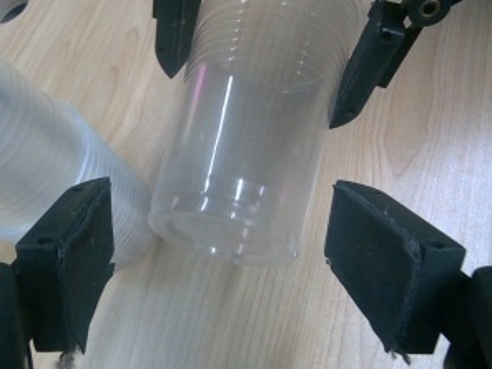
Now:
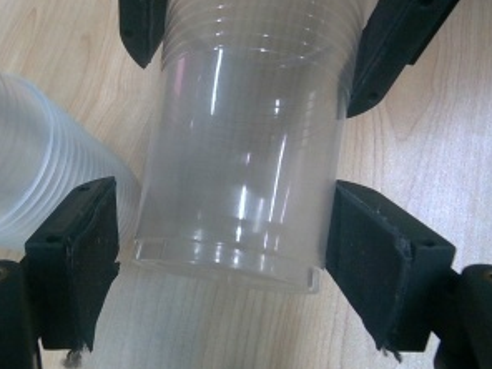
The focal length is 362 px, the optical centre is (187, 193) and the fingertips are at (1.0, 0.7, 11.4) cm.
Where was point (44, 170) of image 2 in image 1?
[78, 180]
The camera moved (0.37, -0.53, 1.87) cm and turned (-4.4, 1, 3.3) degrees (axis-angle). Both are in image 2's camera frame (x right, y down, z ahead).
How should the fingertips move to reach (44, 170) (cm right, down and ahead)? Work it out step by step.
Same point in image 1: (78, 180)
Lens distortion: small
Without the rotation = (78, 180) rotated by (4.4, -1, -3.3) degrees = (69, 158)
Shift in x = 69 − 44 = 25 px
Pixels from centre = 69 − 187 = -118 px
Depth = (focal length × move right − pixels from centre × move ahead) / shift = (362 × 0.37 − (-118) × 1.87) / 25 = (133.94 − (-220.66)) / 25 = 354.6 / 25 = 14.2 cm
Right of the camera = (x − centre x) × depth / focal length = (44 − 187) × 14.2 / 362 = -5.6 cm
Down from the camera = (y − centre y) × depth / focal length = (170 − 193) × 14.2 / 362 = -0.9 cm
Offset = (right, down, depth) − fingertips = (-5.6, -0.9, 14.2) − (1.0, 0.7, 11.4) = (-6.6, -1.6, 2.8) cm
Between the fingers? no
